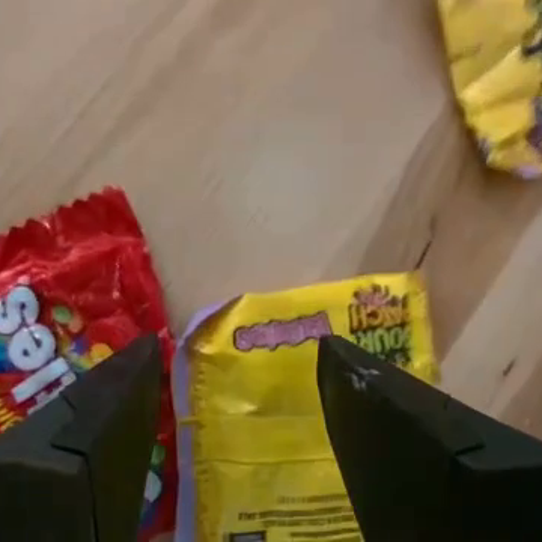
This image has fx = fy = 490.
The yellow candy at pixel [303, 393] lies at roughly 4 inches from the camera.
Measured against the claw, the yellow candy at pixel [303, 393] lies right.
